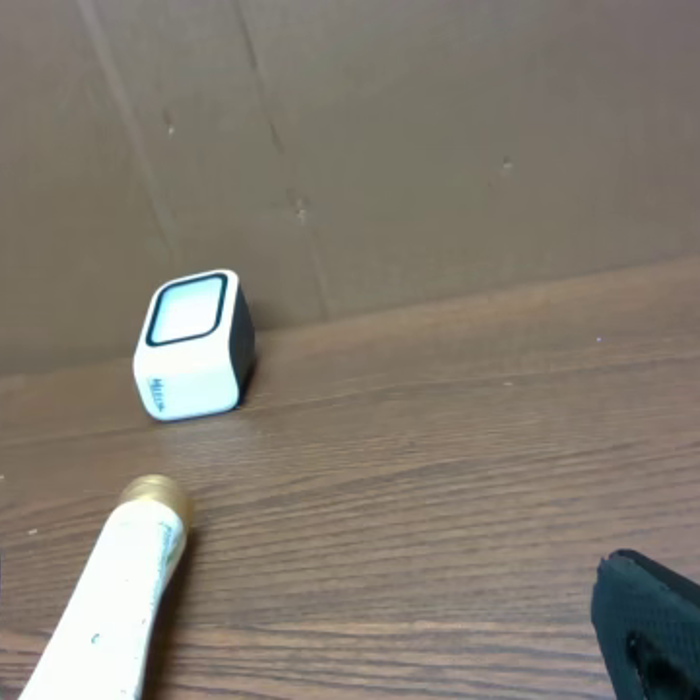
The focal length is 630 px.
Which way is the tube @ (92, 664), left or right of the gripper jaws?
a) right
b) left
b)

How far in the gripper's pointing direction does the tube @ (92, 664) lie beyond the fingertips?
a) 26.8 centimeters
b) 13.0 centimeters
b)

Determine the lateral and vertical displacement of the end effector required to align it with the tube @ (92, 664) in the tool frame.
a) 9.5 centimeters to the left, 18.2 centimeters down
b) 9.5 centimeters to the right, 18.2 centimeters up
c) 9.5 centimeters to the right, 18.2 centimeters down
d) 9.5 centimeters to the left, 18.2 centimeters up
a)

